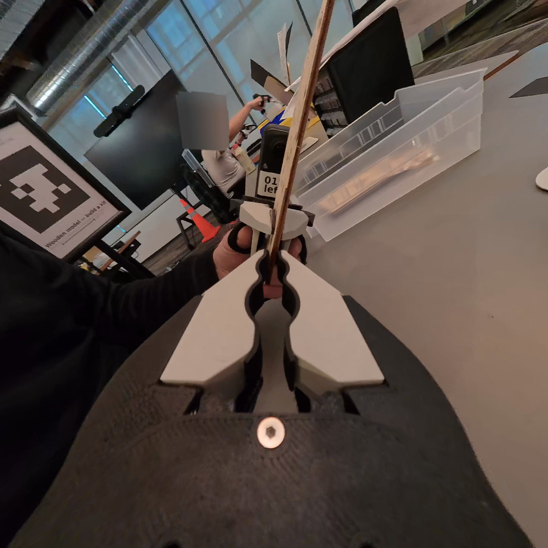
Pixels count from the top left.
the point at (477, 228) range from camera: 0.258 m
camera-to-point at (187, 382) distance: 0.063 m
depth of the point at (253, 153): 1.854 m
3D dist the point at (477, 228) to the point at (401, 183): 0.146 m
